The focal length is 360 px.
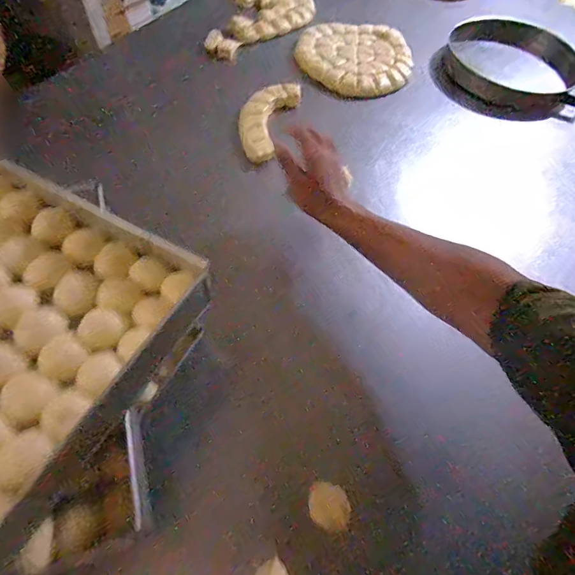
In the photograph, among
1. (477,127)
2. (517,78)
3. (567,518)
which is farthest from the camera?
(517,78)

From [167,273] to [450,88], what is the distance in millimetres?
912

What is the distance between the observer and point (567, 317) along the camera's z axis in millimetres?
314

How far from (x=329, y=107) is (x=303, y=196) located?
381 millimetres

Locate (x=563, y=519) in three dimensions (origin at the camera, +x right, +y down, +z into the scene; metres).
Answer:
(0.256, 0.215, 0.338)

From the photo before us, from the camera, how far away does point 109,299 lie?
36.5 cm

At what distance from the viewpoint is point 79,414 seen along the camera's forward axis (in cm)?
30.6

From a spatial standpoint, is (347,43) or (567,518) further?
(347,43)

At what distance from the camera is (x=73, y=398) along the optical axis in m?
0.314

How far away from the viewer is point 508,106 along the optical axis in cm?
87.0

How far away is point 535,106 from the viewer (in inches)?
32.94

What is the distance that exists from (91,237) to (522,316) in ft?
1.470

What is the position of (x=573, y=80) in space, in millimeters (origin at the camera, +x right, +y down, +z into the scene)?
(653, -474, 833)

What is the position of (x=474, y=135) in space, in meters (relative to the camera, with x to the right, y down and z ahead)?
(0.434, -0.353, 0.846)

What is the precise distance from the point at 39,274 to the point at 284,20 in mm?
914

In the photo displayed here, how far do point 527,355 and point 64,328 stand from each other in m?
0.441

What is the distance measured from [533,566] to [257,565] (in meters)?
0.265

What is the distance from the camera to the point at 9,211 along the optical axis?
40.9 cm

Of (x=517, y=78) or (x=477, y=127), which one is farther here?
(x=517, y=78)

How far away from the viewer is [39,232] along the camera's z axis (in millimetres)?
398

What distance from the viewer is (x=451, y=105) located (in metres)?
0.828

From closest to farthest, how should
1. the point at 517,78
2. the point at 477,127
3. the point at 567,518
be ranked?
the point at 567,518
the point at 477,127
the point at 517,78

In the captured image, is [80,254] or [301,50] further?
[301,50]
